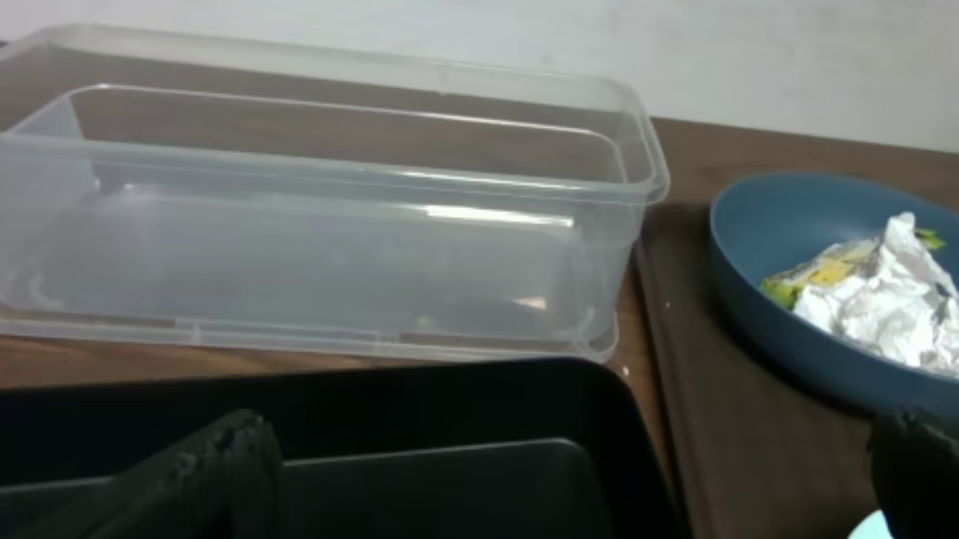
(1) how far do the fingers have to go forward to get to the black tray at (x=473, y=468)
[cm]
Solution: About 12.6 centimeters.
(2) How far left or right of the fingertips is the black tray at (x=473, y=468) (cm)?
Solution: Approximately 4.0 centimeters to the left.
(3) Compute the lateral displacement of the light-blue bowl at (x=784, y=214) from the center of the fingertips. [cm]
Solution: That's 14.1 centimeters to the right.
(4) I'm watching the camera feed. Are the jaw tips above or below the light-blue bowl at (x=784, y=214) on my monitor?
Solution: In the frame, the jaw tips are below the light-blue bowl at (x=784, y=214).
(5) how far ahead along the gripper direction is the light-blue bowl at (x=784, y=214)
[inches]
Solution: 12.6 inches forward.
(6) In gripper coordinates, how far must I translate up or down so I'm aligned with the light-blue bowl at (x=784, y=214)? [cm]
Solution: Move the gripper 12.3 centimeters down.
